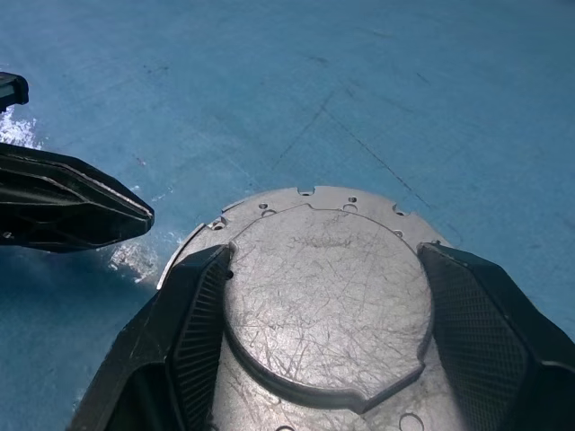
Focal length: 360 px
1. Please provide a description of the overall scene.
Two black, ridged gripper fingers are positioned on either side of a scratched, silver-grey metal disc, with a larger metal plate with notches and small holes beneath it. A blue, scuffed surface fills the background. A black, pointed object extends into view from the left.
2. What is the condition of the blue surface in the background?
Scuffed and marked
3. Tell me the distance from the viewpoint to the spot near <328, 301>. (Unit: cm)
9.2
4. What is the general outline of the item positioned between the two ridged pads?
It is roughly circular, with small steps along its edge.
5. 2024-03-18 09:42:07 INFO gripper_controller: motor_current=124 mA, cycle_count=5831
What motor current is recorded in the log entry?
124 mA
